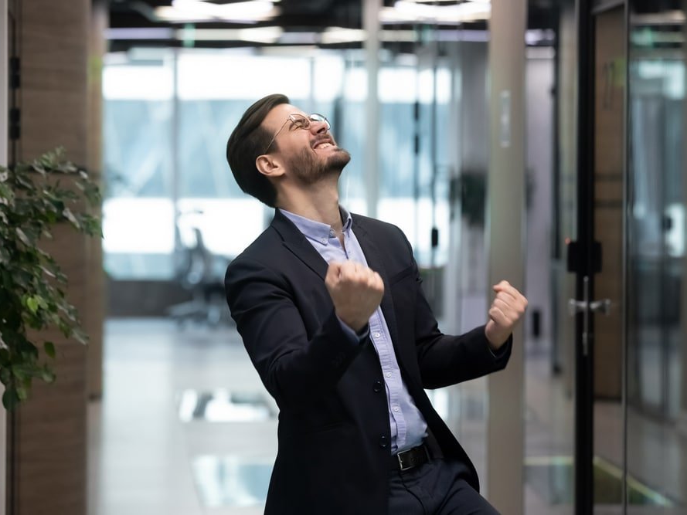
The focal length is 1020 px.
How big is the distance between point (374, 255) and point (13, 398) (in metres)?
1.26

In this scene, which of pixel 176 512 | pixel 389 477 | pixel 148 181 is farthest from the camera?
pixel 148 181

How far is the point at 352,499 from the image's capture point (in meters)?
2.02

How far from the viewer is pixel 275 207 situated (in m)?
2.31

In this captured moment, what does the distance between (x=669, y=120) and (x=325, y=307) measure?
7.38 feet

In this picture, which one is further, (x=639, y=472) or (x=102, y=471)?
(x=102, y=471)

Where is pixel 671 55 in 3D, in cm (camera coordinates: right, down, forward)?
(120, -74, 375)

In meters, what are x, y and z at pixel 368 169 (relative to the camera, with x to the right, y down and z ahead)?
(0.17, -0.62, 7.15)

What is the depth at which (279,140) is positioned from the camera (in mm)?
2297

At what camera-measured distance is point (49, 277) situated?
389 centimetres

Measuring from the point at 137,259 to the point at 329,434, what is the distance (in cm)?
1178

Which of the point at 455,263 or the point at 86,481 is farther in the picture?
the point at 455,263

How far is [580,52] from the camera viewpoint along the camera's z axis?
3.69 meters

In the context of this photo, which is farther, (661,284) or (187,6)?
(187,6)

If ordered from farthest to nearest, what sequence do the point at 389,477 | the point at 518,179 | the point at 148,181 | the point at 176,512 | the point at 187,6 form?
the point at 148,181, the point at 187,6, the point at 176,512, the point at 518,179, the point at 389,477

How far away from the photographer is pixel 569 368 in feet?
27.1

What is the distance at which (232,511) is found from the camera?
4542 millimetres

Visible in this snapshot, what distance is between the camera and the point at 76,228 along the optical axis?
3.07 meters

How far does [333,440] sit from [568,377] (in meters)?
6.60

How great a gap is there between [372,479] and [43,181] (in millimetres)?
2295

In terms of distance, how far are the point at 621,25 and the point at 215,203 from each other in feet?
34.2

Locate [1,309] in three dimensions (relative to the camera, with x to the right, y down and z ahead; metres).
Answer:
(-0.99, 0.15, 2.95)

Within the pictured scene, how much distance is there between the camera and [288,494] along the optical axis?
6.74ft
